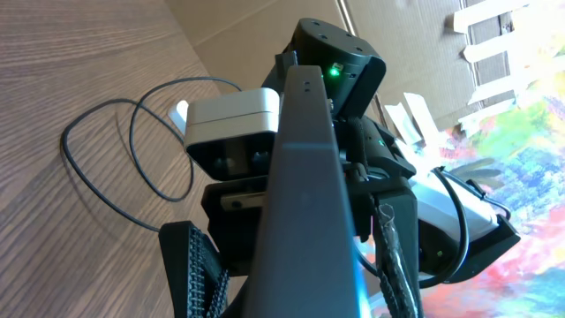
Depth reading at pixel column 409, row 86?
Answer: 89.4 cm
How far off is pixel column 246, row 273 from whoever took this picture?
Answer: 19.3 cm
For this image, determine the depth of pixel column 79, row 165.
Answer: 33.6 cm
